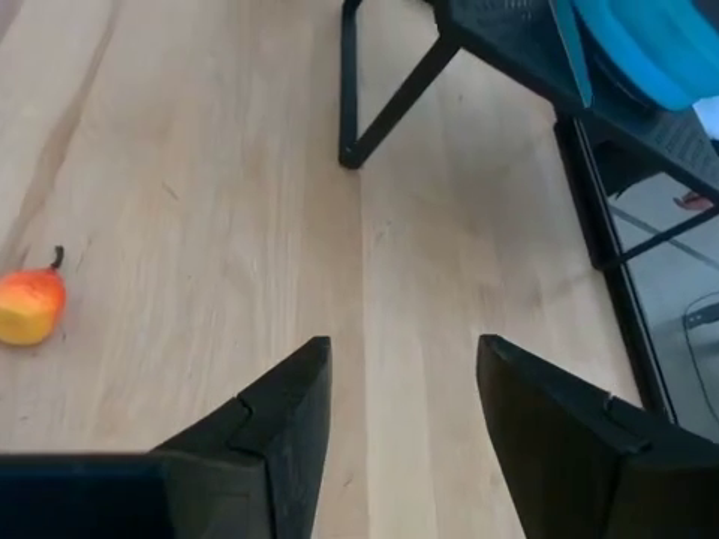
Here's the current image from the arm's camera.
My fingers vs the fruit: how far apart, left to right? [centimetres]
left by 14.6

How far forward of the tool tip is the fruit, along the tool axis? [centimetres] Leave out the unit.
8.5

